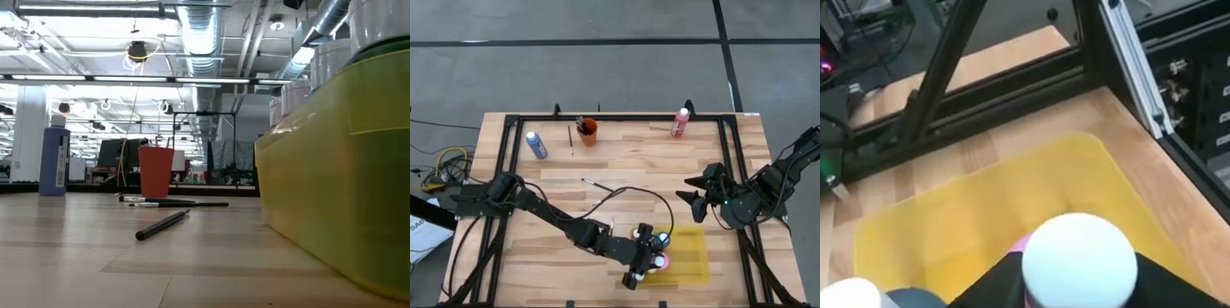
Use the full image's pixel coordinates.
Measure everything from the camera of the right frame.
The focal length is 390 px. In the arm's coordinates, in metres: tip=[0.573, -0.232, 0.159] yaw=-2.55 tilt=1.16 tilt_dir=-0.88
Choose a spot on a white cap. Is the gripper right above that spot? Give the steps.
White cap: pixel (1079, 260)
Going straight down, the gripper lands at: (1083, 265)
Offset right in the picture: about 0.001 m
Offset up in the picture: about -0.010 m
Picture right, in the arm's axes = (cos(yaw), sin(yaw)) = (cos(-2.55), sin(-2.55)) = (-0.830, -0.558)
Picture up, in the arm's axes = (-sin(yaw), cos(yaw)) = (0.558, -0.830)
Move = offset right * picture right + offset up * picture up = 0.001 * (-0.830, -0.558) + (-0.010) * (0.558, -0.830) = (-0.006, 0.008) m
Target = tip + move = (0.573, -0.232) + (-0.006, 0.008) = (0.567, -0.224) m
Length of the move = sqrt((-0.006)^2 + 0.008^2) = 0.010 m
Lined up (within 0.02 m)? 0.010 < 0.02, so yes
